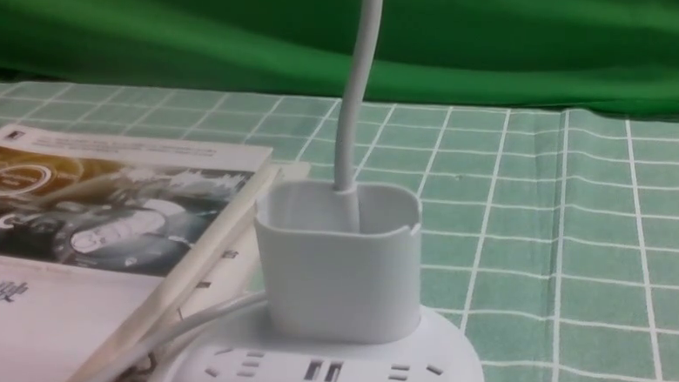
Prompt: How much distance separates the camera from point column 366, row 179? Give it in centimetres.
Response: Looking through the camera, point column 366, row 179 is about 55.0 cm away.

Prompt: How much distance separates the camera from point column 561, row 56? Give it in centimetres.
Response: Looking through the camera, point column 561, row 56 is about 63.7 cm away.

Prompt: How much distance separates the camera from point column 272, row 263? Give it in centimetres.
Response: Looking through the camera, point column 272, row 263 is about 33.6 cm away.

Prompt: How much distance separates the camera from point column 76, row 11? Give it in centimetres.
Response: Looking through the camera, point column 76, row 11 is about 70.8 cm away.

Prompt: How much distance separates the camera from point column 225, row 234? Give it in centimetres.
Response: Looking through the camera, point column 225, row 234 is about 43.8 cm away.

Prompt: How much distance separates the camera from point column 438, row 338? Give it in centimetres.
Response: Looking through the camera, point column 438, row 338 is about 34.3 cm away.

